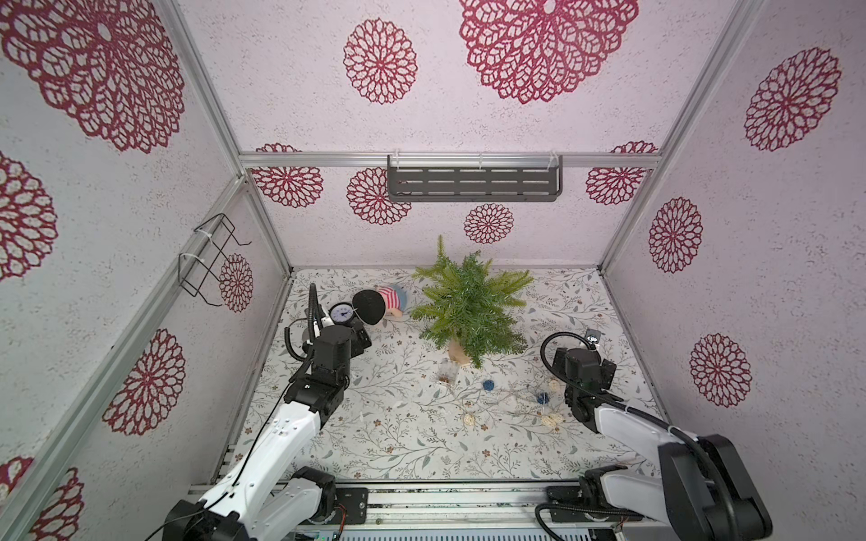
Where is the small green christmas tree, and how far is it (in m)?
(471, 306), 0.758 m
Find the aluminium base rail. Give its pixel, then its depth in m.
(406, 511), 0.759 m
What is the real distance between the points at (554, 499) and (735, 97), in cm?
99.2
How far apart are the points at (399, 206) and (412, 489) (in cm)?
80.9
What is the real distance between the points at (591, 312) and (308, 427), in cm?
94.5
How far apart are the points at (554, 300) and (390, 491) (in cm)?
77.4
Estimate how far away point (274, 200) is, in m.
1.061
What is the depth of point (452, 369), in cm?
97.1
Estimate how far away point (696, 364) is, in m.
0.866
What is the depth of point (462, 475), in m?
0.801
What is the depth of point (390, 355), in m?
1.013
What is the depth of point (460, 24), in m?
0.727
